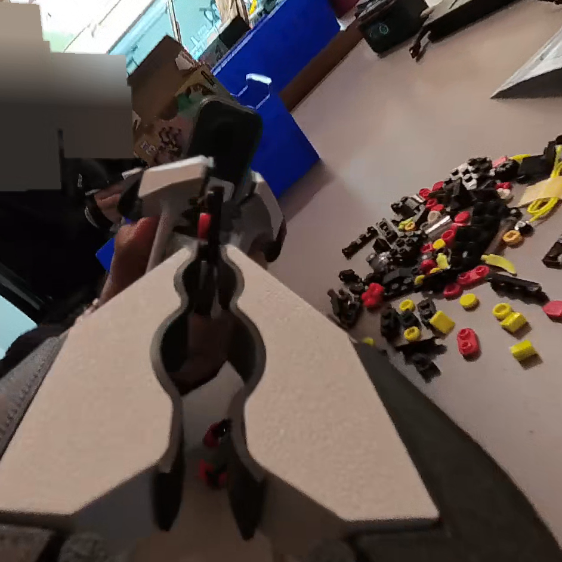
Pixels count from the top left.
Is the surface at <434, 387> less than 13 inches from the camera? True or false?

True.

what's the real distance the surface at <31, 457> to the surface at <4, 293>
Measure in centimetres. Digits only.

143.6

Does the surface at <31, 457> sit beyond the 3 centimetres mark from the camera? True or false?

True.

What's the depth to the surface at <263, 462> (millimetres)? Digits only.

71

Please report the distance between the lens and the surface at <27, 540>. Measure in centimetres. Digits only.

5.6

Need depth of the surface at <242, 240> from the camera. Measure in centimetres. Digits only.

22.1

